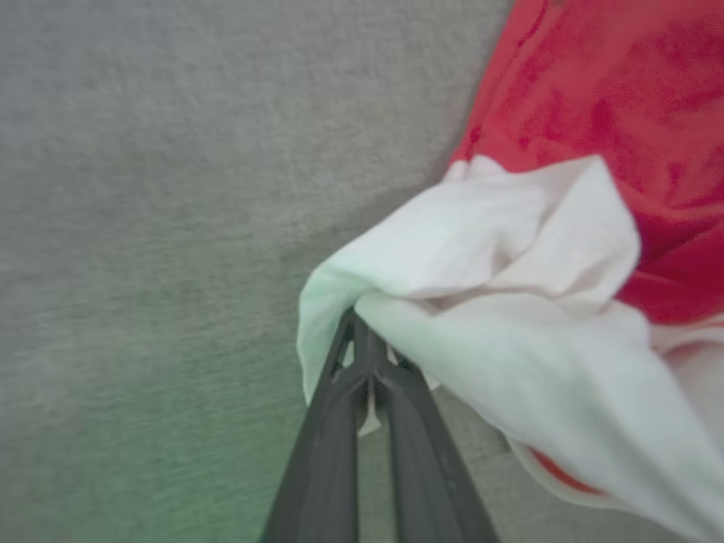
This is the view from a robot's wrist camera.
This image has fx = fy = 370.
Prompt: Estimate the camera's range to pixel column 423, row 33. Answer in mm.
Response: The estimated depth of pixel column 423, row 33 from the camera is 136mm.

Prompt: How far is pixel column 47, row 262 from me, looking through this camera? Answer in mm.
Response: Pixel column 47, row 262 appears at a camera distance of 110mm.

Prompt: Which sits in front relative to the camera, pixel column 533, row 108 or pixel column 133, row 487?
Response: From the camera's viewpoint, the closer of pixel column 533, row 108 and pixel column 133, row 487 is pixel column 133, row 487.

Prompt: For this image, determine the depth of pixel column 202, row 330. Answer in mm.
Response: Relative to the camera, pixel column 202, row 330 sits at a depth of 115mm.

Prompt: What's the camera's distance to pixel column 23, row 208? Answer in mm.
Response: The image puts pixel column 23, row 208 at a depth of 110mm.

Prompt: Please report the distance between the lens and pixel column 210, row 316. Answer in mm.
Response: Pixel column 210, row 316 has a depth from the camera of 116mm.

